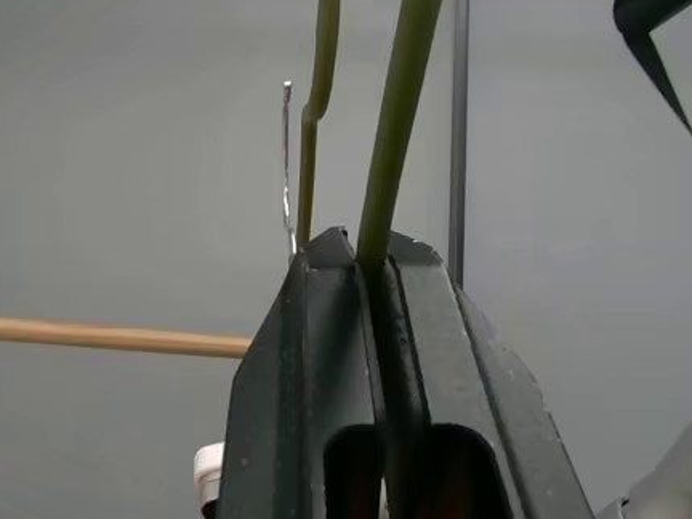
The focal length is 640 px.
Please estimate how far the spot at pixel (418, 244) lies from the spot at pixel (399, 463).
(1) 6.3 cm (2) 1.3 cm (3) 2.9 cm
3
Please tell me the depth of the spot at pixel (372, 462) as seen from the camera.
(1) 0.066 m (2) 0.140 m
1
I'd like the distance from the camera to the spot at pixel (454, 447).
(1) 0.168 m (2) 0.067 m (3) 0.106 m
2
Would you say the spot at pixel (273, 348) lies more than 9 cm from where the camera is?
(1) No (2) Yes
1
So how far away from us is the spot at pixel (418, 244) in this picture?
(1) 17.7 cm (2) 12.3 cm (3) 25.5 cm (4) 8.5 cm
4
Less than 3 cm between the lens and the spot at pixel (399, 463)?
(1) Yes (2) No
2
